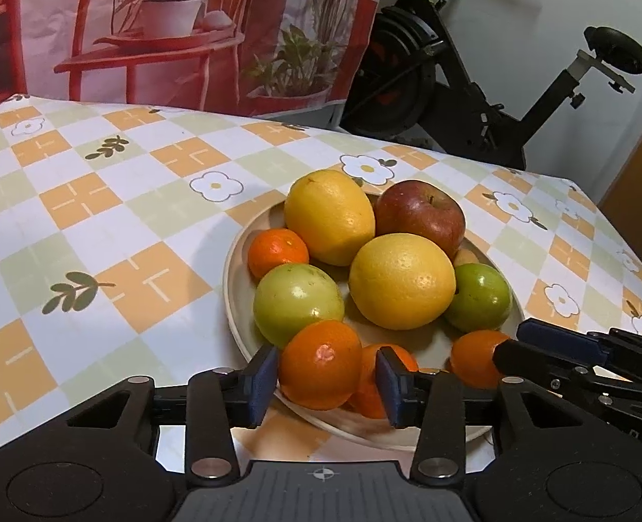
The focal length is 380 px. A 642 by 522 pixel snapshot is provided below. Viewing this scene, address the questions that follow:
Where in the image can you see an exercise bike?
(469, 115)

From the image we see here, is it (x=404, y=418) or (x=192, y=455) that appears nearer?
(x=192, y=455)

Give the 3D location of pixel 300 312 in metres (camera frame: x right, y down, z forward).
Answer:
(-0.010, 0.025, 0.184)

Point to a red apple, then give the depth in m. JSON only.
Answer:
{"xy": [420, 214], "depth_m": 0.238}

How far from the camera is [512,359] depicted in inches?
6.89

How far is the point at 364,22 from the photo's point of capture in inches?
41.37

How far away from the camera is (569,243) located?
0.383m

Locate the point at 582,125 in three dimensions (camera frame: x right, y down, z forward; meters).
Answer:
(0.941, -0.489, 1.091)

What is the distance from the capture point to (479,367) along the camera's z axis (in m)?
0.195

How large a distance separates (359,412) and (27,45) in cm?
73.1

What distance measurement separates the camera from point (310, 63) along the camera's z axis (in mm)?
1035

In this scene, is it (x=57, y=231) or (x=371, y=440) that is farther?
(x=57, y=231)

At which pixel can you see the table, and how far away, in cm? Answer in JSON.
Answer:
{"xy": [75, 225], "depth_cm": 23.6}

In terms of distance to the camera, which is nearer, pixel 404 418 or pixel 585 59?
pixel 404 418

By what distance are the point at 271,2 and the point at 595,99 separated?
1.111m

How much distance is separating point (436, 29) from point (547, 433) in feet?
4.328

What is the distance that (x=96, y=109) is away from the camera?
0.362 m

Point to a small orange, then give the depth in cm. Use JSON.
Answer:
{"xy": [320, 364], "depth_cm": 15.4}

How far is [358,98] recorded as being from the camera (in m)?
1.327

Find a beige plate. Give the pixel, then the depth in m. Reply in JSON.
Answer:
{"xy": [237, 286], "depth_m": 0.215}

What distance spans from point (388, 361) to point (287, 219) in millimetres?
136

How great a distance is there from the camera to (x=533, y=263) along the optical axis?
0.333m
